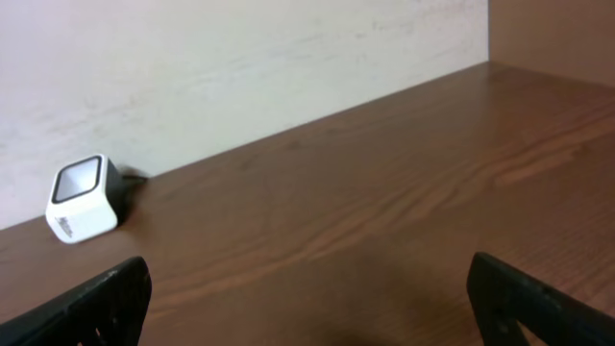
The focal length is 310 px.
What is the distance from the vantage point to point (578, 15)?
442 mm

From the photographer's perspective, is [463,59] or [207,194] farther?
[463,59]

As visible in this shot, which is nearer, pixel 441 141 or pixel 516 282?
pixel 516 282

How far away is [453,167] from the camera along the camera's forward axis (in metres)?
0.377

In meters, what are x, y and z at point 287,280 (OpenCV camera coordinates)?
(-0.016, 0.105, 0.302)

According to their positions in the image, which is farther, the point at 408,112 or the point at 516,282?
the point at 408,112

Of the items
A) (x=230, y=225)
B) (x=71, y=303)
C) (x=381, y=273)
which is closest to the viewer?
(x=71, y=303)

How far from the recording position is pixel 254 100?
55.8cm

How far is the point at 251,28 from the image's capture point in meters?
0.502

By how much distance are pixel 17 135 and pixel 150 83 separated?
235 mm

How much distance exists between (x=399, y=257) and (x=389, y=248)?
0.046ft

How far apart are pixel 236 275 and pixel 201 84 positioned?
343 mm

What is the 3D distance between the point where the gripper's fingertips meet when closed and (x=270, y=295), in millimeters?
216

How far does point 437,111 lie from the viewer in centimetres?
50.3

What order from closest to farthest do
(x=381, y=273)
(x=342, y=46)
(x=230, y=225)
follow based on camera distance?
(x=381, y=273) < (x=230, y=225) < (x=342, y=46)

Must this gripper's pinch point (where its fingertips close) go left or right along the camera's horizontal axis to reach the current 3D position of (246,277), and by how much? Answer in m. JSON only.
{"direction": "left", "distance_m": 0.060}

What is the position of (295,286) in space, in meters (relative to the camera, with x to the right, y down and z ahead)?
(-0.009, 0.108, 0.293)

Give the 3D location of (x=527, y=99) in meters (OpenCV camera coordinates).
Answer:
(0.334, -0.108, 0.463)

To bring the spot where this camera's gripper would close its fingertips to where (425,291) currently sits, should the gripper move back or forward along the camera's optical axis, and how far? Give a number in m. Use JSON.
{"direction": "forward", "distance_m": 0.160}

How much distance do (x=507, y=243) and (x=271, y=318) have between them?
0.712ft

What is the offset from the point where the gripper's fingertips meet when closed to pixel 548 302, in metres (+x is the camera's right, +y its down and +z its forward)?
(0.053, -0.007, -0.028)

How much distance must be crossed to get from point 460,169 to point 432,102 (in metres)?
0.207

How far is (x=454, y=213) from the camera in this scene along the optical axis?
1.038 feet

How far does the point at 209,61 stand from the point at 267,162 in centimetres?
19.4

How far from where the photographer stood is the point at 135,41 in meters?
0.478

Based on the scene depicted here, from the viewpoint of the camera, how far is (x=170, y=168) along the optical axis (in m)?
0.586

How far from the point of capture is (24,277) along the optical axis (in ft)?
1.399
